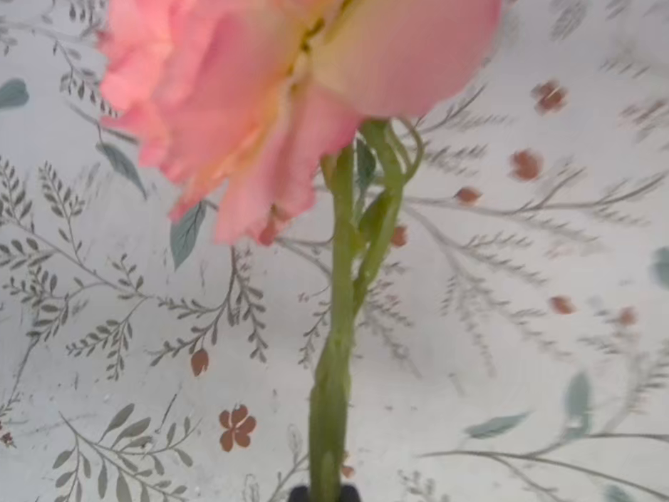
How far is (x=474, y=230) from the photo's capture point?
0.743 ft

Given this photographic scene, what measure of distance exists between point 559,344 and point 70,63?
11.21 inches

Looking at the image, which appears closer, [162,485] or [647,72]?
[162,485]

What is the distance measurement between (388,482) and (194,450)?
81mm

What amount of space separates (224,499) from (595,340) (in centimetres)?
16.9

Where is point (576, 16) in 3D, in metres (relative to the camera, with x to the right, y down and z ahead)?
(0.131, -0.119, 0.261)

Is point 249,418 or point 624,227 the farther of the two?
point 624,227

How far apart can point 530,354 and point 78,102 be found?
0.256 metres

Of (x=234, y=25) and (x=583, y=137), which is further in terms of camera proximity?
(x=583, y=137)

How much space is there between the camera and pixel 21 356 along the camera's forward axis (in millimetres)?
214

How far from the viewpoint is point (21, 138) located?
24.8cm

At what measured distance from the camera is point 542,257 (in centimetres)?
22.2

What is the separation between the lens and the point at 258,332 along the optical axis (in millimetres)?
215

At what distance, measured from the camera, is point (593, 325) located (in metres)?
0.213

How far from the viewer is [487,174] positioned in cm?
23.5

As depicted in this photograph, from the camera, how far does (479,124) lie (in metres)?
0.243

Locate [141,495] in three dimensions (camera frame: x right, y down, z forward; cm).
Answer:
(-8.0, 9.4, 19.7)
